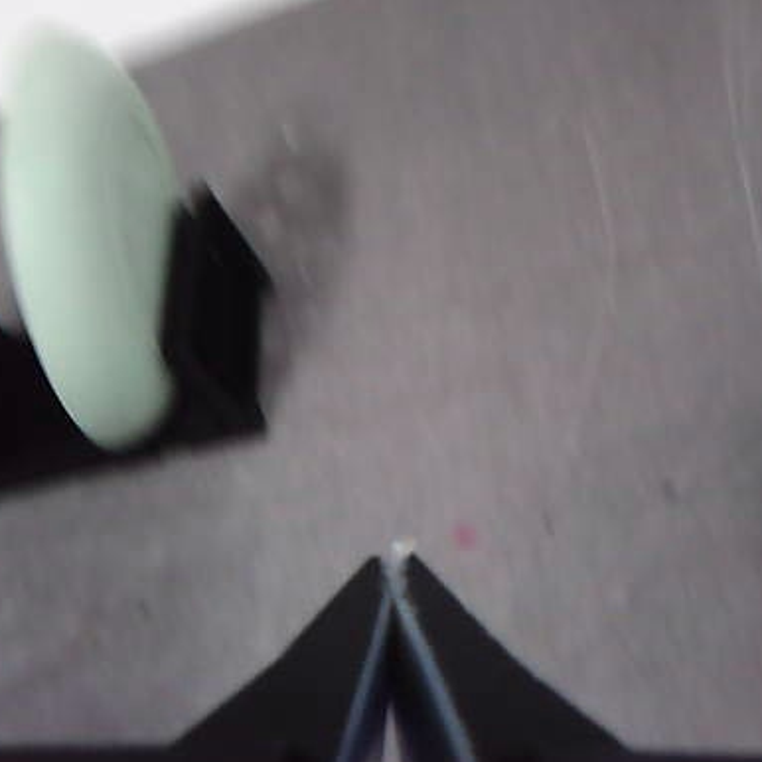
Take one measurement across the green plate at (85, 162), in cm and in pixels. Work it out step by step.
Real size ~ 16.6 cm
Edge pixels: (86, 42), (86, 433)
Size in the image = 433 - 42 = 391 px
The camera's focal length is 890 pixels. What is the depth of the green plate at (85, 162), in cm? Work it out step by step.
Depth = focal length * real size / size in the image = 890 * 16.6 / 391 = 37.8 cm
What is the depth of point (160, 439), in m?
0.463
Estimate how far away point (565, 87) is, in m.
0.529
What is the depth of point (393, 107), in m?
0.575
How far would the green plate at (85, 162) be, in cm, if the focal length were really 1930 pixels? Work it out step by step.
Depth = focal length * real size / size in the image = 1930 * 16.6 / 391 = 81.9 cm
